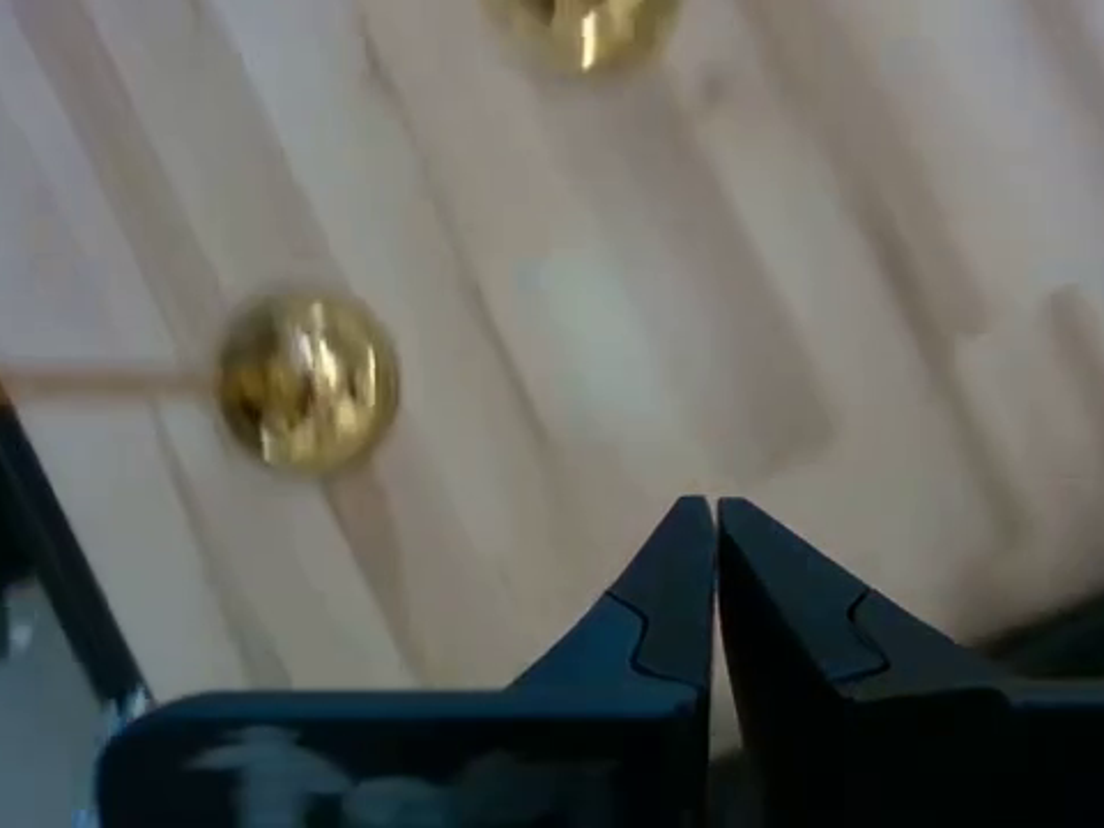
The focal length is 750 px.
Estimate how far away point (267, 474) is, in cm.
27.4
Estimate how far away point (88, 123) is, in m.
0.273
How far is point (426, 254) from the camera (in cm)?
26.4
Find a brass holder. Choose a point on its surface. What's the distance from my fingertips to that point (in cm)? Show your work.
Where the fingertips would meet: at (729, 537), depth ≈ 10.9 cm
Brass holder: at (576, 42), depth ≈ 25.2 cm
Ahead = object depth − fingertip depth = 25.2 − 10.9 = 14.3 cm
Right of the fingertips ≈ -3.8 cm
Down from the fingertips ≈ -14.3 cm
Total distance = √(ahead² + right² + down²) = √(14.3² + (-3.8)² + (-14.3)²) = 20.6 cm
